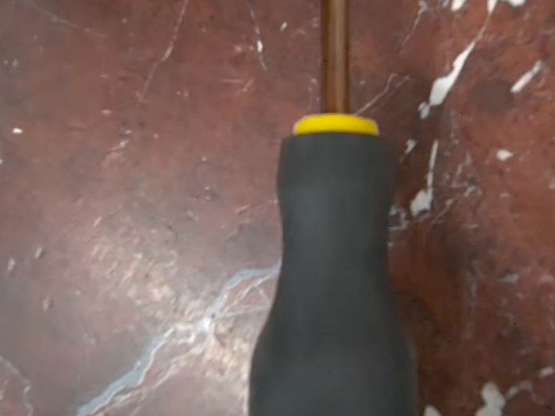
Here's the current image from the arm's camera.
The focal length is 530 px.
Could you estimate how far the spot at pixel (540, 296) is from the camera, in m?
Maybe 0.102 m.
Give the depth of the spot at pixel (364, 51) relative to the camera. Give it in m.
About 0.112 m.
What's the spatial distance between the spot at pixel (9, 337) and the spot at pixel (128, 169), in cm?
I get 4.9 cm.
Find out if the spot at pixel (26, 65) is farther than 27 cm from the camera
no
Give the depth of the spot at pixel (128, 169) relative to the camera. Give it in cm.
Looks like 12.9 cm.
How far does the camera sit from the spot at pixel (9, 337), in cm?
Maybe 13.9 cm.
